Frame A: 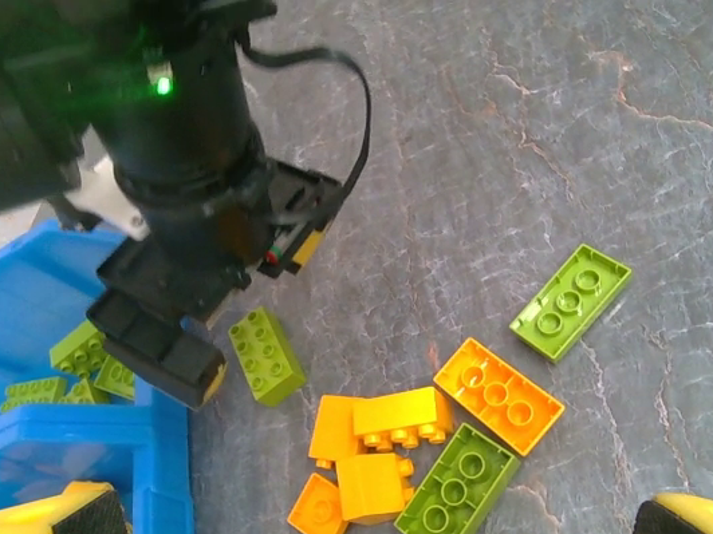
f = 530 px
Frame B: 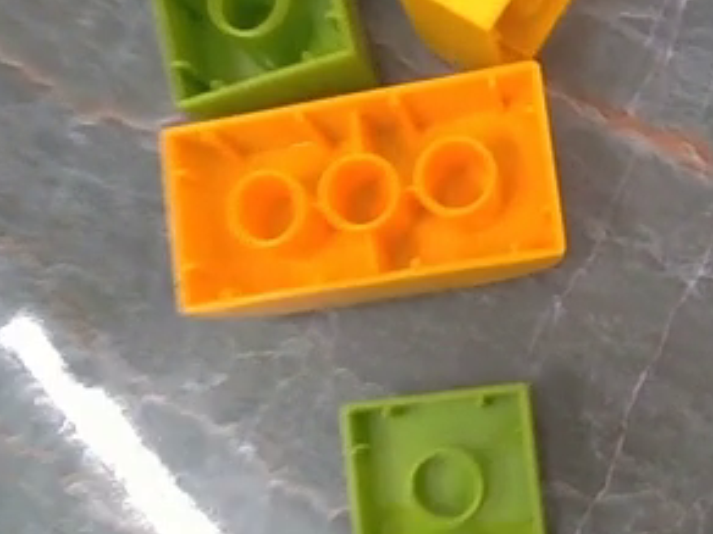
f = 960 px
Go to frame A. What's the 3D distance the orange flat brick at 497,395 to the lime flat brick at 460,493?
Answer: roughly 2.1 inches
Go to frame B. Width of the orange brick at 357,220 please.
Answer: 1.3 inches wide.
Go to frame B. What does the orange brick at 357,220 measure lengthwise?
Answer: Looks like 2.5 inches.
